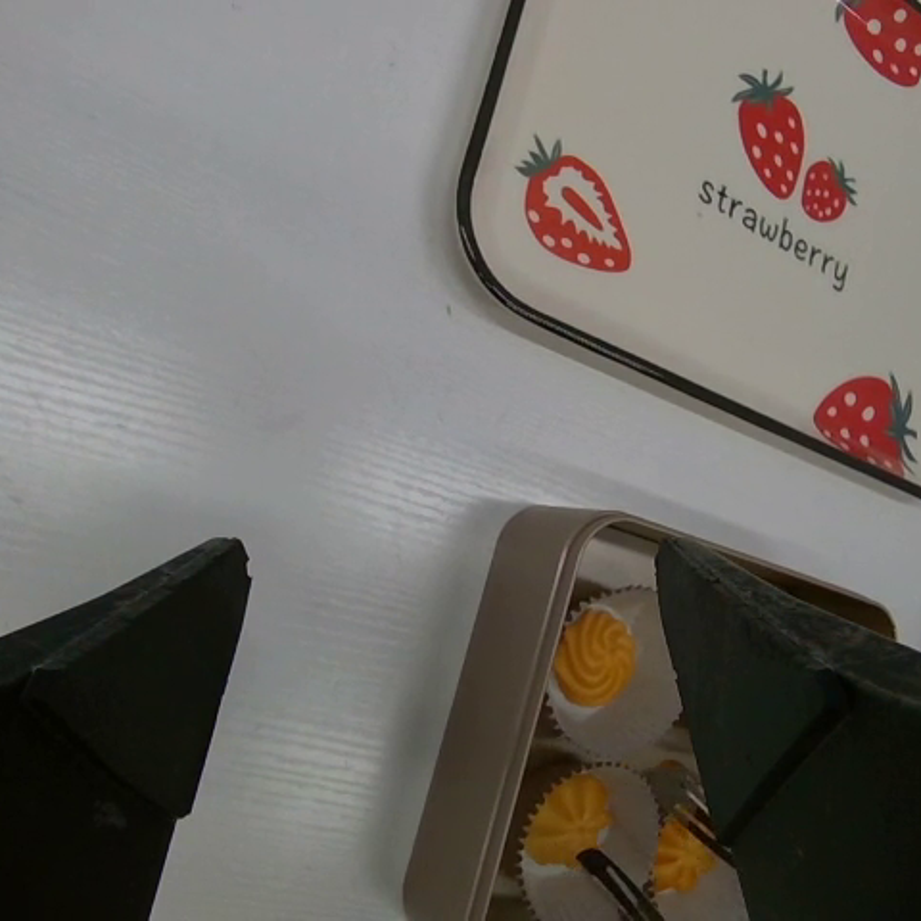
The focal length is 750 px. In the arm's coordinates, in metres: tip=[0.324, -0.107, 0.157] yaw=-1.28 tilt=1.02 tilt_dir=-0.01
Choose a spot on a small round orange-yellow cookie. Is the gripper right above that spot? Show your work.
Small round orange-yellow cookie: at (595, 662)
Going straight down, the gripper lands at: (295, 538)
Error right in the image ≈ 0.125 m
Error up in the image ≈ -0.056 m
Image right, in the arm's axes = (cos(yaw), sin(yaw)) = (cos(-1.28), sin(-1.28)) = (0.287, -0.958)
Image up, in the arm's axes = (-sin(yaw), cos(yaw)) = (0.958, 0.287)
Move = error right × image right + error up × image up = 0.125 × (0.287, -0.958) + (-0.056) × (0.958, 0.287) = (-0.018, -0.136) m
Target = tip + move = (0.324, -0.107) + (-0.018, -0.136) = (0.306, -0.243) m
Length of the move = √((-0.018)² + (-0.136)²) = 0.137 m
Lined up (within 0.02 m)? 0.137 ≥ 0.02, so no
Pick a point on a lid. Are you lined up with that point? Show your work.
Lid: at (756, 200)
Going straight down, the gripper lands at: (295, 538)
Error right in the image ≈ 0.228 m
Error up in the image ≈ 0.165 m
Image right, in the arm's axes = (cos(yaw), sin(yaw)) = (cos(-1.28), sin(-1.28)) = (0.287, -0.958)
Image up, in the arm's axes = (-sin(yaw), cos(yaw)) = (0.958, 0.287)
Move = error right × image right + error up × image up = 0.228 × (0.287, -0.958) + 0.165 × (0.958, 0.287) = (0.224, -0.171) m
Target = tip + move = (0.324, -0.107) + (0.224, -0.171) = (0.548, -0.278) m
Length of the move = √(0.224² + (-0.171)²) = 0.282 m
Lined up (within 0.02 m)? 0.282 ≥ 0.02, so no
